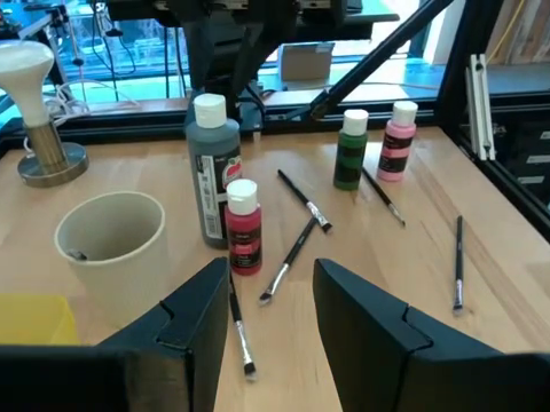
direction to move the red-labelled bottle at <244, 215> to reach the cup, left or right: left
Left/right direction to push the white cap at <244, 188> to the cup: left.
